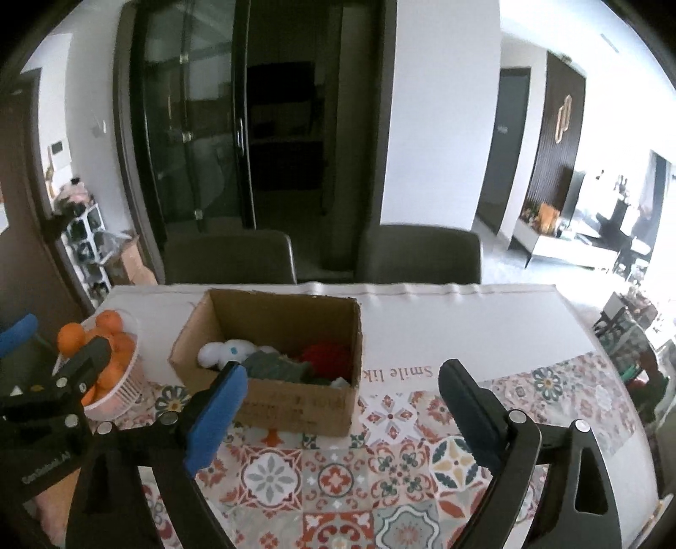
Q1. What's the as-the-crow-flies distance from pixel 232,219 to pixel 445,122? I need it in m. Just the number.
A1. 1.349

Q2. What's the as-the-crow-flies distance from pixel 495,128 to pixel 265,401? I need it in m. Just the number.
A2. 3.681

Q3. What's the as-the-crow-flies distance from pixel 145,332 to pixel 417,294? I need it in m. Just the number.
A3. 0.666

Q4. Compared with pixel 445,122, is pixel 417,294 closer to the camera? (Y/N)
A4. Y

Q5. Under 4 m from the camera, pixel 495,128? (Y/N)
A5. Y

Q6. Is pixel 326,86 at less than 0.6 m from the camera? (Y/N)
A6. N

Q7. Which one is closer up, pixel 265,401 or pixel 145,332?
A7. pixel 265,401

